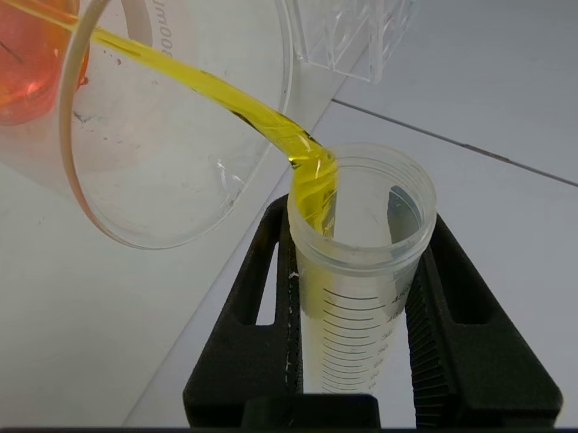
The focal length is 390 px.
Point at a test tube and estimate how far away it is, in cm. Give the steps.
Position in the image: (357, 265)
Edges: (297, 268), (415, 268)
Size in pixels = 415 − 297 = 118 px
Real size ≈ 4.0 cm
Distance from the camera = focal length × real size ÷ size in pixels = 390 × 4.0 ÷ 118 = 13.2 cm
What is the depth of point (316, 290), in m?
0.136
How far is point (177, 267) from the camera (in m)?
0.305
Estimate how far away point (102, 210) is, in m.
0.216
